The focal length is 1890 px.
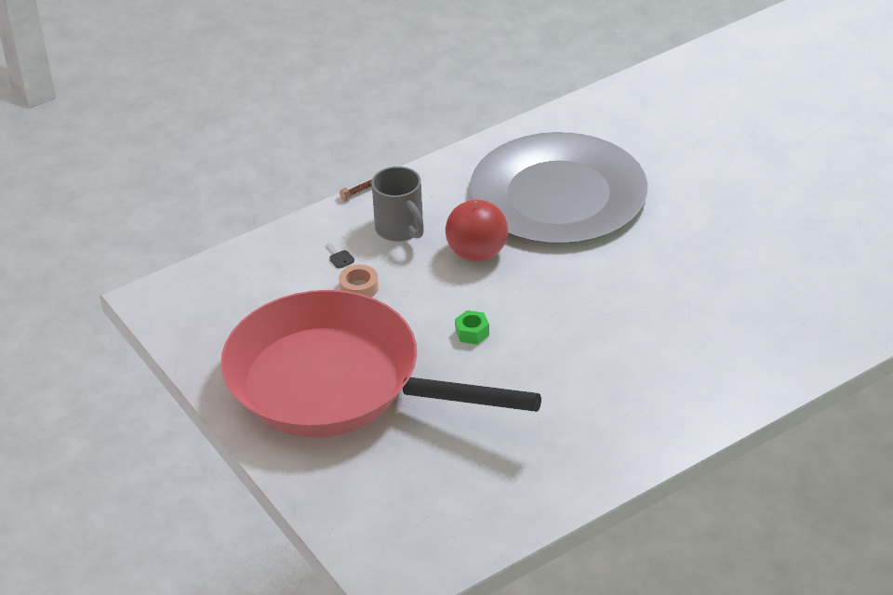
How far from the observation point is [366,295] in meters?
2.440

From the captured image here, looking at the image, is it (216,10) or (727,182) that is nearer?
(727,182)

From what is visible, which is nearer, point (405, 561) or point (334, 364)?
point (405, 561)

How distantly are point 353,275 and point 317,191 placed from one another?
130.9 centimetres

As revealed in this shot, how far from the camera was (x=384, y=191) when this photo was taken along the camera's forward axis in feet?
8.360

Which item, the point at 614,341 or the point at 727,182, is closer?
the point at 614,341

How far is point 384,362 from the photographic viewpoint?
2.351 metres

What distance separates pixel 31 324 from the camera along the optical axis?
3.487m

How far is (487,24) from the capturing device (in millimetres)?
4180

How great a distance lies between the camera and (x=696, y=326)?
2387 millimetres

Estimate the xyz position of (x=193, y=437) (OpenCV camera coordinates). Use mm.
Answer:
(-435, 241, 3256)

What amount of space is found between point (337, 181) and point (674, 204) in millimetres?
1322

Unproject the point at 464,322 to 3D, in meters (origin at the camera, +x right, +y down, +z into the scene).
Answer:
(0.023, 0.031, 2.389)

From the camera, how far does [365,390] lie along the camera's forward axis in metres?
2.315

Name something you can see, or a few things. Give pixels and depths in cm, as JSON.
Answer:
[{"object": "key", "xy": [339, 257], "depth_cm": 250.5}]

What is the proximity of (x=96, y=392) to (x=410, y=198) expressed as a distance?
1.072 meters

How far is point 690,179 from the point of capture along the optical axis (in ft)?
8.563

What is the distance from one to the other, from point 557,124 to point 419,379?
0.602 m
